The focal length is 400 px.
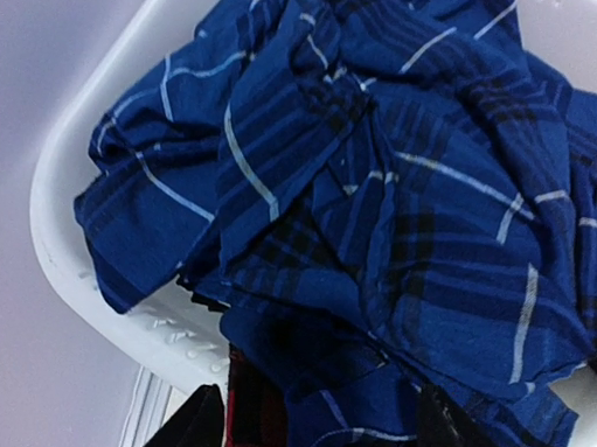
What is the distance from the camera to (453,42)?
19.3 centimetres

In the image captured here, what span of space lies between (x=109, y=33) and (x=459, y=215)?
0.788ft

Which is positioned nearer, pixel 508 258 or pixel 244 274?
pixel 508 258

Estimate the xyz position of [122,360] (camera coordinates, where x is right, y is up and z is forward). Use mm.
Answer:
(-153, -119, 309)

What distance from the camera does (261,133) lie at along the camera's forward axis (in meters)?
0.155

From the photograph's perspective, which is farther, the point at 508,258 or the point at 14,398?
the point at 14,398

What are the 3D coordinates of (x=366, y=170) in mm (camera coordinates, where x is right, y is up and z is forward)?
(26, 20, 153)

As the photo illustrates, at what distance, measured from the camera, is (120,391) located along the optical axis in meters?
0.308

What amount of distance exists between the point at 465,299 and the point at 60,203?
0.677 ft

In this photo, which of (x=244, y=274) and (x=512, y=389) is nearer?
(x=512, y=389)

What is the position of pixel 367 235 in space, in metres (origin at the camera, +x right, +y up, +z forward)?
(0.024, -0.004, 0.139)

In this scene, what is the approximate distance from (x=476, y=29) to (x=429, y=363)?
0.205 meters

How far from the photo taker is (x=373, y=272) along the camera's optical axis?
12.8cm

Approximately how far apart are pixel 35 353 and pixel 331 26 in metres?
0.273

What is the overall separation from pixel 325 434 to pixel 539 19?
256 mm

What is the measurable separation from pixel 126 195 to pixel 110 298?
45 mm

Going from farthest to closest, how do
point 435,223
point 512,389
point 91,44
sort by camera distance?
point 91,44 → point 435,223 → point 512,389

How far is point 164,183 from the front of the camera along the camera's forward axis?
170 mm

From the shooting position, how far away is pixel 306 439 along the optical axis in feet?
0.350

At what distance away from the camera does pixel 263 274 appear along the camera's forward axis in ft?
0.503

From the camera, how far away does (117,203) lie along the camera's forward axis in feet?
0.525

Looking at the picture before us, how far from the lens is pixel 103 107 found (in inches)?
8.87

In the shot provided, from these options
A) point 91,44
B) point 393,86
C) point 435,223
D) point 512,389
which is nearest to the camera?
point 512,389
